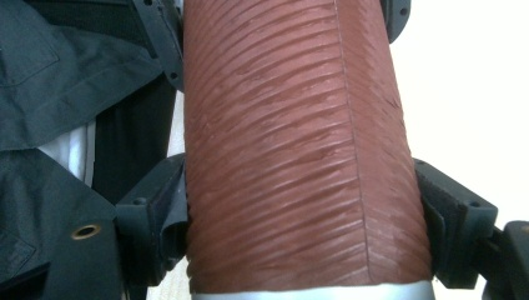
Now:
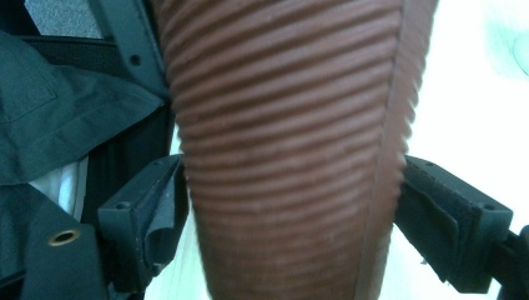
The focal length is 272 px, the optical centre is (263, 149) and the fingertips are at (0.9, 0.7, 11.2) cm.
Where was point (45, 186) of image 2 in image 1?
[55, 152]
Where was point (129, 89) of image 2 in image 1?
[133, 51]
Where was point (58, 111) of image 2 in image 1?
[61, 75]
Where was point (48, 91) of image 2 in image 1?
[49, 53]
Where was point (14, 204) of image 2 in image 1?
[25, 169]
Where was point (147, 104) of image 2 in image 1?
[152, 67]
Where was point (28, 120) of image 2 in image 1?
[31, 84]
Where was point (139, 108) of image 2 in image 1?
[144, 71]
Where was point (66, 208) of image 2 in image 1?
[77, 173]
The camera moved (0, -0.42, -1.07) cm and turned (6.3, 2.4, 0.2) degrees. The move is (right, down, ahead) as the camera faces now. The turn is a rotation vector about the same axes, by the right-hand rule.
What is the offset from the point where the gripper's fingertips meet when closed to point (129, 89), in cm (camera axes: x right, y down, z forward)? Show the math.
In image 1: (133, 51)
Lens distortion: small
Corrected for the turn = (133, 51) rotated by (-6.3, -2.4, -0.2) degrees = (123, 82)
Parallax in y = 82 − 89 = -7 px, too small to triangulate
Depth ≈ 27.9 cm
Right of the camera ≈ -13.9 cm
Down from the camera ≈ -6.2 cm
Offset = (right, down, depth) − fingertips = (-13.9, -6.2, 27.9) − (0.9, 0.7, 11.2) = (-14.8, -6.9, 16.7) cm
Between the fingers? no
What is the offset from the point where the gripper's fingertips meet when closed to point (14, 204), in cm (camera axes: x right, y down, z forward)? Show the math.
In image 1: (25, 169)
Lens distortion: small
Corrected for the turn = (25, 169) rotated by (-6.3, -2.4, -0.2) degrees = (0, 202)
Parallax in x = 0 − 14 = -14 px
Pixels from centre = 0 − 263 = -263 px
Depth = (focal length × move right − pixels from centre × move ahead) / parallax = (272 × 0 − (-263) × (-1.07)) / (-14) = (0 − 281.41) / (-14) = -281.41 / (-14) = 20.1 cm
Right of the camera ≈ -18.6 cm
Down from the camera ≈ 4.1 cm
Offset = (right, down, depth) − fingertips = (-18.6, 4.1, 20.1) − (0.9, 0.7, 11.2) = (-19.5, 3.4, 8.9) cm
Between the fingers? no
